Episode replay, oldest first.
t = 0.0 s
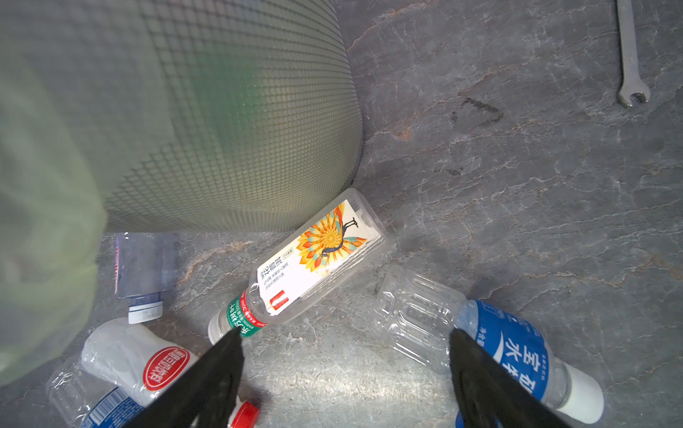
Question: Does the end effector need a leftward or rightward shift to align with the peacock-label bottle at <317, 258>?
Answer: Left

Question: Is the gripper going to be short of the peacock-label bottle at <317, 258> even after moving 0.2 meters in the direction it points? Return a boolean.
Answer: False

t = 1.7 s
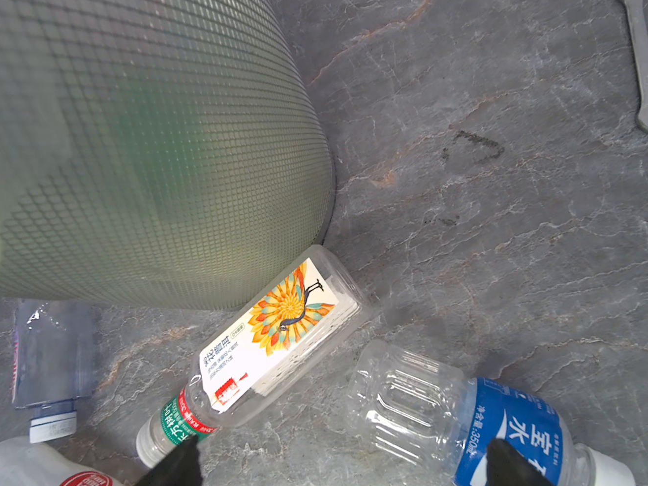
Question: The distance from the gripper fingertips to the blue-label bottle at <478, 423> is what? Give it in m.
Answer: 0.125 meters

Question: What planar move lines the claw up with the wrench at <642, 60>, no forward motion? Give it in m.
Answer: Right by 0.240 meters, up by 0.108 meters

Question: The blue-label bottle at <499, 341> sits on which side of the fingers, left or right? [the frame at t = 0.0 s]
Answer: Right

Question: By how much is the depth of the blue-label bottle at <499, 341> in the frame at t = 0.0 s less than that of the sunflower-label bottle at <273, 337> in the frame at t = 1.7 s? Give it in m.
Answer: 0.054 meters

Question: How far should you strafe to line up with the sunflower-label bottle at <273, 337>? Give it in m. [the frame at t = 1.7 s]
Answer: Left by 0.044 meters

